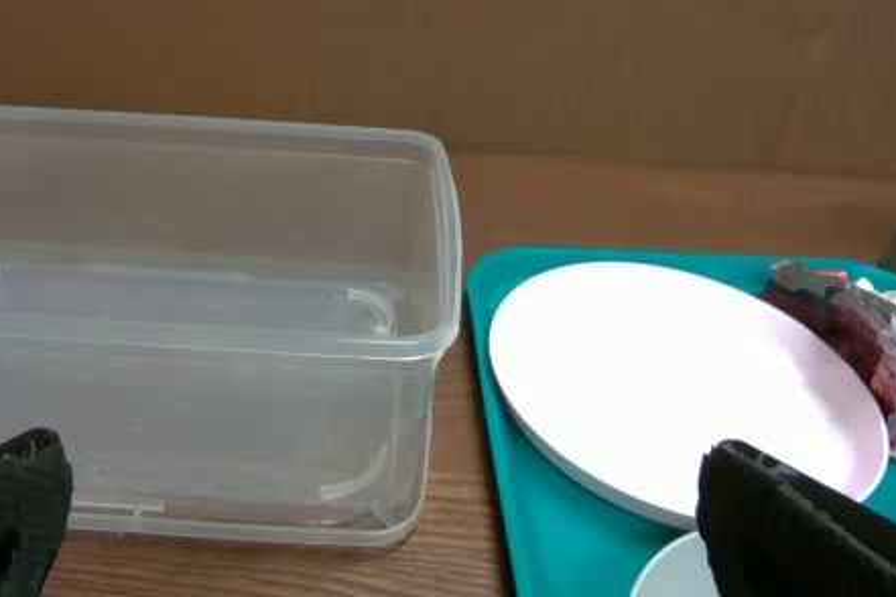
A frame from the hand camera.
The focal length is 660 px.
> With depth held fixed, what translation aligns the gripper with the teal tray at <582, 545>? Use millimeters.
right 80 millimetres and down 160 millimetres
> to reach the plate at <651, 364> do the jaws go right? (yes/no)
yes
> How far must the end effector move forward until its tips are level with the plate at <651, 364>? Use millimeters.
roughly 220 millimetres
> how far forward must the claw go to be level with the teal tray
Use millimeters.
roughly 114 millimetres
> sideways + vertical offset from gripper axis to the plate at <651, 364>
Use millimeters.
right 143 millimetres and down 149 millimetres
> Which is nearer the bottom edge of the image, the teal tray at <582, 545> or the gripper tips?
the teal tray at <582, 545>
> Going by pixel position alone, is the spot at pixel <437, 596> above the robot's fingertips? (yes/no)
no
